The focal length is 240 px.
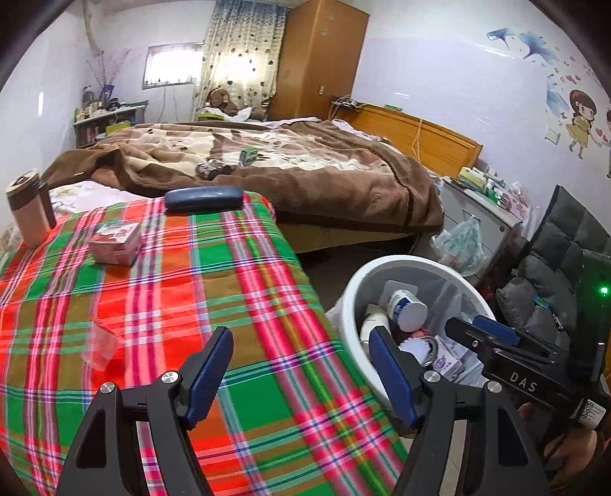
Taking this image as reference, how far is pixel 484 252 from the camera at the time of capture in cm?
77.6

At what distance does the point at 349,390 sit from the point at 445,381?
137mm

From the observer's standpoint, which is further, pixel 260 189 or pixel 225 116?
pixel 225 116

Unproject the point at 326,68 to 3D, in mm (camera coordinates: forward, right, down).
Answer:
(1550, 215, -1814)

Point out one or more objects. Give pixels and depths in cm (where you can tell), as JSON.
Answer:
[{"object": "clear plastic cup", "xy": [102, 345]}, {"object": "curtain", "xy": [244, 57]}, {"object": "plaid cloth", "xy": [160, 305], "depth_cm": 21.6}]

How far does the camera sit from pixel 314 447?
0.472 ft

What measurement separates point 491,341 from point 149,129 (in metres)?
1.795

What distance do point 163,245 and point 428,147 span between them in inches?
60.63

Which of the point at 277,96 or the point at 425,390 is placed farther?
the point at 277,96

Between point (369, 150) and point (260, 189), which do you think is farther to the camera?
point (369, 150)

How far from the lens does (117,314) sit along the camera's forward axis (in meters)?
0.191

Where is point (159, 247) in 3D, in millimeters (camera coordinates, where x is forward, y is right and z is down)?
(283, -200, -28)

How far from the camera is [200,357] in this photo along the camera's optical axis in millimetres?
85

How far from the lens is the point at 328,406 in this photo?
6.81 inches

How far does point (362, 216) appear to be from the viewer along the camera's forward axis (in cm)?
80.9

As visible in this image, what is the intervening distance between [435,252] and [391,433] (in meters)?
0.971

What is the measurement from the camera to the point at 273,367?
195 mm

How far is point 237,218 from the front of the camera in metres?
0.369
